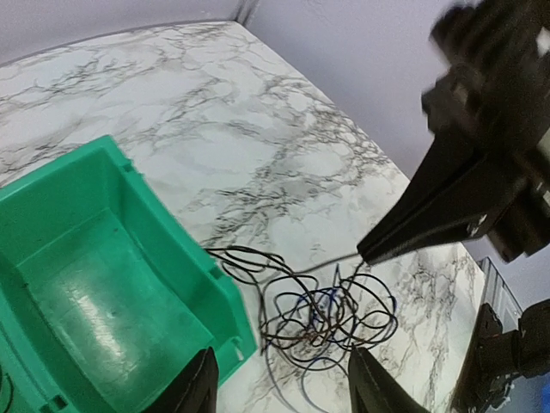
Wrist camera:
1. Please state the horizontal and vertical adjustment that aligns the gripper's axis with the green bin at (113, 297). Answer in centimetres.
12.9 centimetres left and 5.2 centimetres down
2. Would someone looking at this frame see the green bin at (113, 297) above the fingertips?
yes
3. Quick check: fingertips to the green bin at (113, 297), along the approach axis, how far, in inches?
3.3 inches
